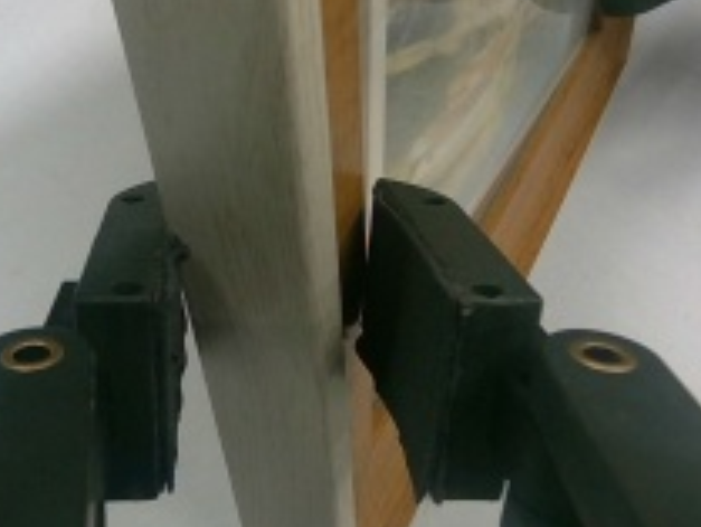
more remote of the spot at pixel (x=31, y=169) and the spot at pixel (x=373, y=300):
the spot at pixel (x=31, y=169)
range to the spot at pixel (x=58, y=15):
0.26 metres
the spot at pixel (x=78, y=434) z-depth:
0.06 metres
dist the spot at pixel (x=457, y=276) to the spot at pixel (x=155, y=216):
0.04 metres
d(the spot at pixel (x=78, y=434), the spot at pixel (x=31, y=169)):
0.16 metres
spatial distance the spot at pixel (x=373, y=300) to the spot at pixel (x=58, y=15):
0.21 metres
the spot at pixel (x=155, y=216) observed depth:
0.10 metres
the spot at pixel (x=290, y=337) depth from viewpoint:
0.09 metres
